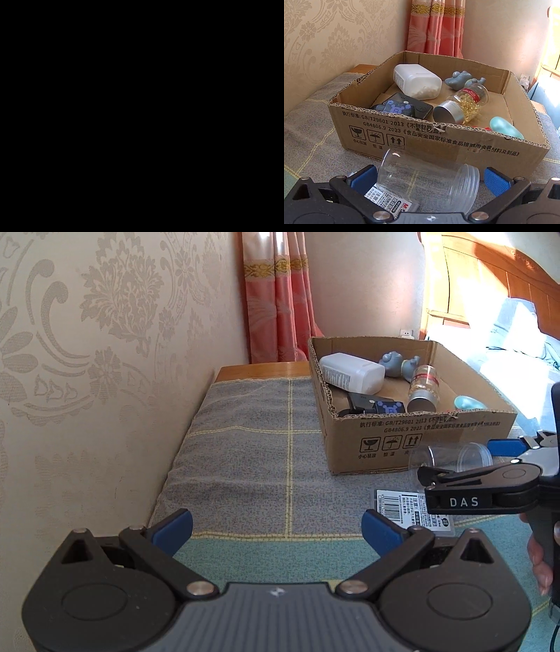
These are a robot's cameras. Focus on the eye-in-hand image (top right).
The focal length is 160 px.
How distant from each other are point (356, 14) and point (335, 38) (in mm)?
109

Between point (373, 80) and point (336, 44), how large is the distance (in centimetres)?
23.1

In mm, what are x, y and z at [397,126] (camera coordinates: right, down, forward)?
(-24, 14, 159)

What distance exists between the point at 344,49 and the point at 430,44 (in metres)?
0.488

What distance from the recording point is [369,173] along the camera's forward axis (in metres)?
0.110

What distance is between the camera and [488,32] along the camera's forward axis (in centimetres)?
113.6

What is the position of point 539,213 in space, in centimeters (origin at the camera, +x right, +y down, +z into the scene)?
(4.7, 3.9, 4.4)

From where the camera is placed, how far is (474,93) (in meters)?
0.232

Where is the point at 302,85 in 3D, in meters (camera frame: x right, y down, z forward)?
(-0.271, -0.068, 0.302)

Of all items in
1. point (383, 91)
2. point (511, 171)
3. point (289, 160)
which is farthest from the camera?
point (383, 91)

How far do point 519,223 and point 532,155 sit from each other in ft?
0.400

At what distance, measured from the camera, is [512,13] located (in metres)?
0.988

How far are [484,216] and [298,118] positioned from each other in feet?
1.065

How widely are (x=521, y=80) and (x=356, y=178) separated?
4.866ft

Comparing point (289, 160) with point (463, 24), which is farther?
point (463, 24)

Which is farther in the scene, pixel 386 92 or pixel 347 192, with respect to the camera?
pixel 386 92

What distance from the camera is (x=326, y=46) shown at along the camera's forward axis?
0.344m

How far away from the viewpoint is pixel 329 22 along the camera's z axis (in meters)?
0.323

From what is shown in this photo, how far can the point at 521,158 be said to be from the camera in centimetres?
14.3

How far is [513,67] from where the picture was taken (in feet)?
4.020

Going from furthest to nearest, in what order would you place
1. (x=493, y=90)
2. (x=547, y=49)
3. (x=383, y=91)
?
(x=547, y=49)
(x=493, y=90)
(x=383, y=91)

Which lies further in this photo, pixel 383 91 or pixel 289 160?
pixel 383 91

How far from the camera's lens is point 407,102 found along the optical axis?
25.0cm
